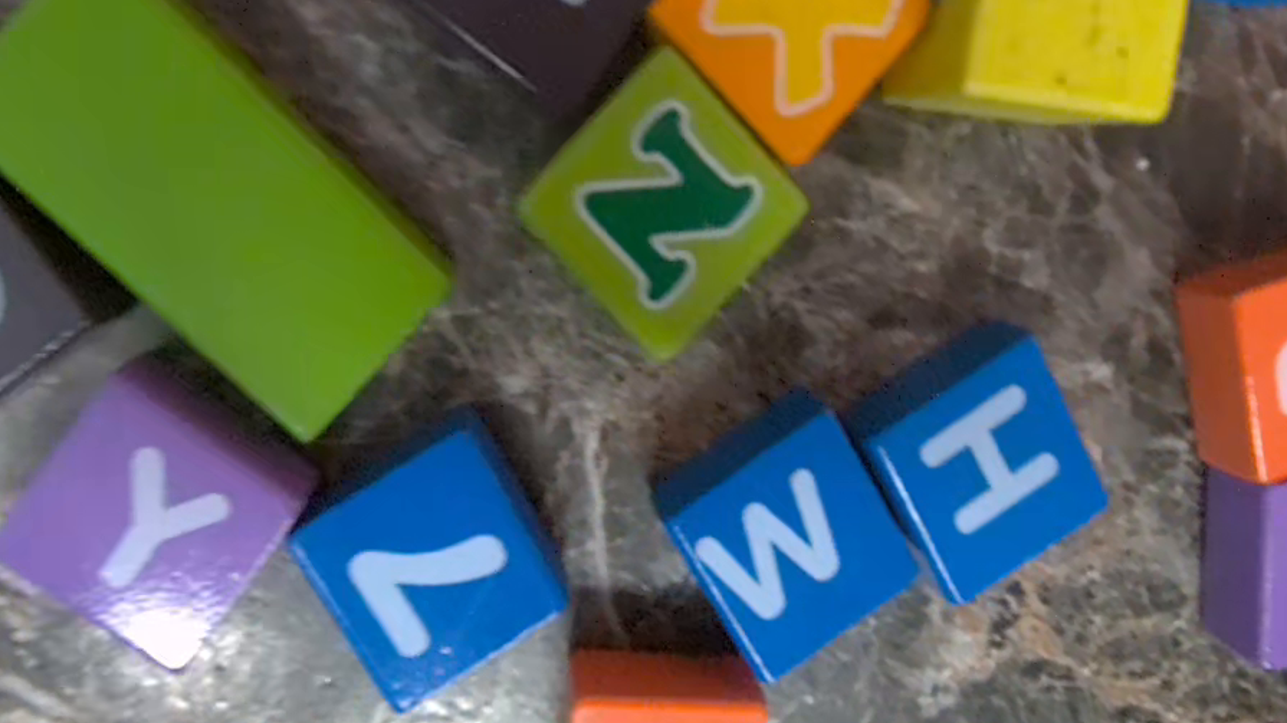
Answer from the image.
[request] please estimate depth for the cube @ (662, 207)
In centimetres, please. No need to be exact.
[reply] Roughly 13 centimetres from the viewpoint.
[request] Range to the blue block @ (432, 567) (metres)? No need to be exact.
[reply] Roughly 0.14 metres from the viewpoint.
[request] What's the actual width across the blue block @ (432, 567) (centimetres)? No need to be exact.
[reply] Close to 3 centimetres.
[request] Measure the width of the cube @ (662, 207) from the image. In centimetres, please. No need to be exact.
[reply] roughly 3 centimetres
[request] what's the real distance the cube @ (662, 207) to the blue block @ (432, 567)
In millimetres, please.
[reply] Straight line: 57 millimetres.
